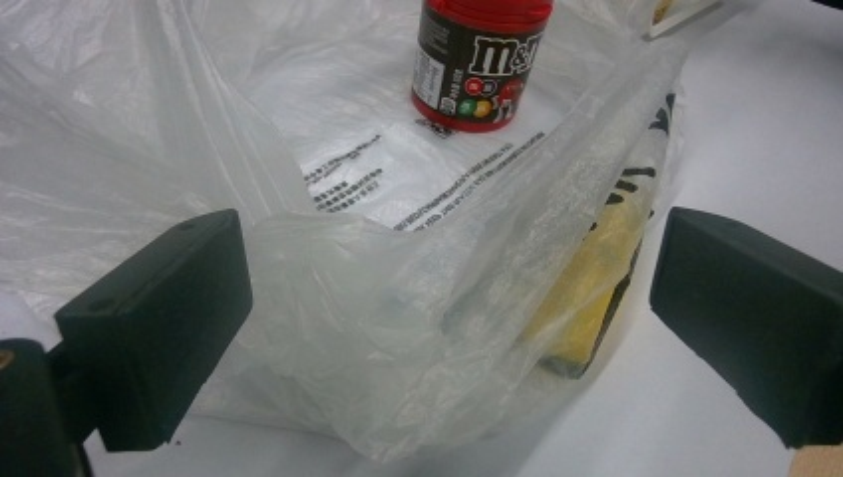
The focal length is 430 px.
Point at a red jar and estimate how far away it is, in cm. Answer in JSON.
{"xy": [480, 60], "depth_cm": 21.1}
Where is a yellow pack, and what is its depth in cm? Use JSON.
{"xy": [585, 289], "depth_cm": 14.5}
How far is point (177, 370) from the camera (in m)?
0.064
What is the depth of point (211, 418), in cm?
13.5
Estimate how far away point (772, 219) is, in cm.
23.4
